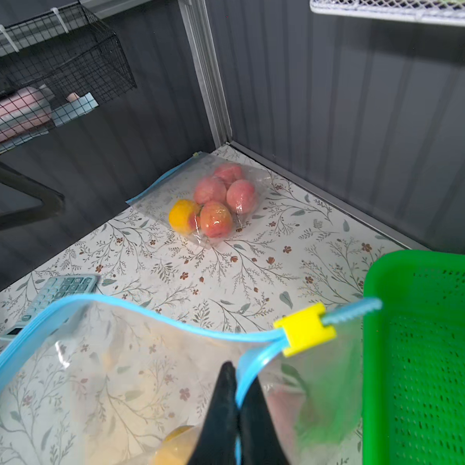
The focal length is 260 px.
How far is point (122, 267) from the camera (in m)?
0.576
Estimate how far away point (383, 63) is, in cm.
36.9
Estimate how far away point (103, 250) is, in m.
0.617
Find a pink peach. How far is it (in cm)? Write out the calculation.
Position in the image: (242, 199)
Edges: (235, 181), (248, 213)
Apparent span = √((248 - 235)² + (213 - 181)²) = 35 px
Actual span ≈ 7.0 cm
Depth = focal length · actual span / apparent span = 260 · 7.0 / 35 = 52.0 cm
